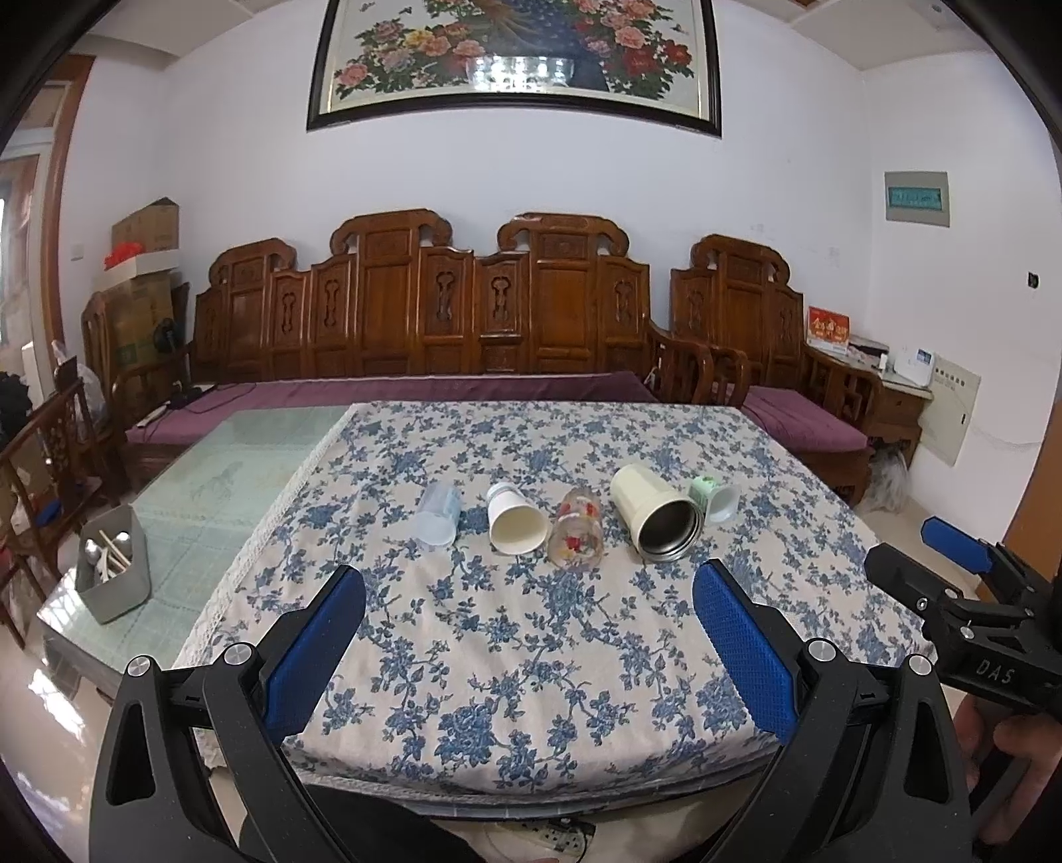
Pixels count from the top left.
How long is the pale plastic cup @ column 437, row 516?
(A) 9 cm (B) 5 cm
(A)
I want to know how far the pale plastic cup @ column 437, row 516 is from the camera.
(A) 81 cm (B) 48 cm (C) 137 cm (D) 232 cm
(B)
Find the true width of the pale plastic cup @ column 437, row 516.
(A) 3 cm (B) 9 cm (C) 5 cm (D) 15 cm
(C)
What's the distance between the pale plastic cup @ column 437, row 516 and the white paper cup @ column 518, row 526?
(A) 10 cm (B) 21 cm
(A)
